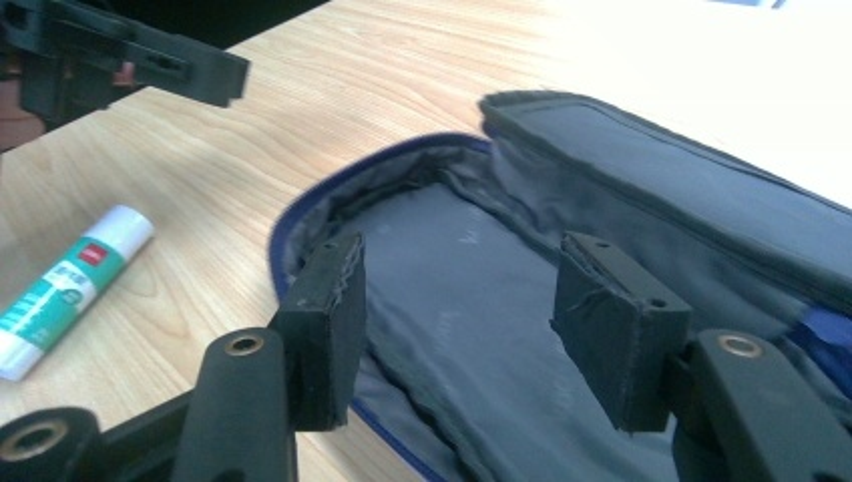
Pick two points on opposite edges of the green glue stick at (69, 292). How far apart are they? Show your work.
Real span ≈ 2.4 cm
Opposite edges: (47, 272), (85, 308)
Span in the image = √((85 − 47)² + (308 − 272)²) = 52 px
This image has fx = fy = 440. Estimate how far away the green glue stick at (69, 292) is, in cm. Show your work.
Depth = focal length × real span / span in the image = 440 × 2.4 / 52 = 20.3 cm
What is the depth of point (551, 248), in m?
0.21
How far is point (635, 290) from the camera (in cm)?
7.3
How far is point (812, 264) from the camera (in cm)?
14.3
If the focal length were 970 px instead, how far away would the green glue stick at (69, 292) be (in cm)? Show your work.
Depth = focal length × real span / span in the image = 970 × 2.4 / 52 = 44.8 cm
